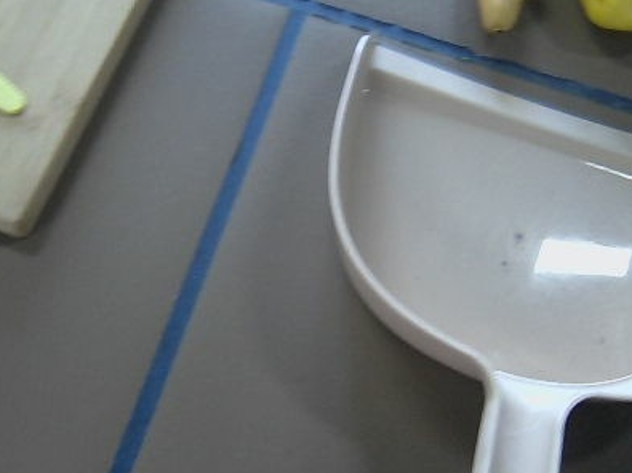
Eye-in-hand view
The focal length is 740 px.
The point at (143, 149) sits 384 millimeters from the camera.
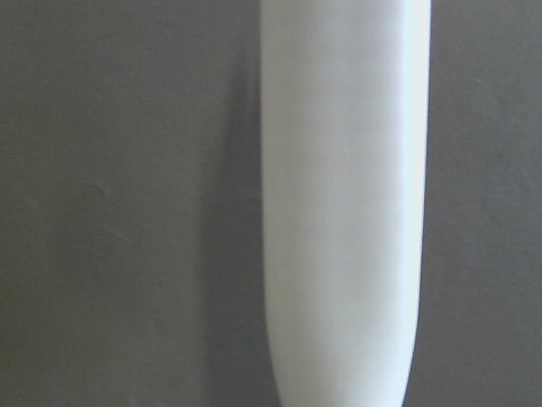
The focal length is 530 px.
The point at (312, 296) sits 110 millimeters from the camera.
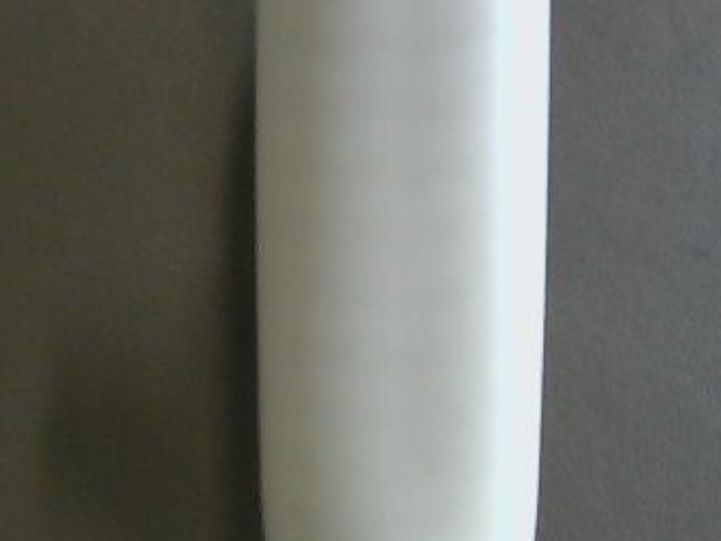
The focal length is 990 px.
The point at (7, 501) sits 194 millimeters from the camera.
